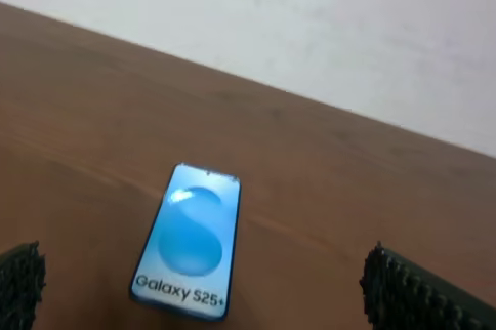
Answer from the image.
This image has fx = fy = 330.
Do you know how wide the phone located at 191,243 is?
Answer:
73 mm.
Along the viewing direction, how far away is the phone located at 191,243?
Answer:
286 mm.
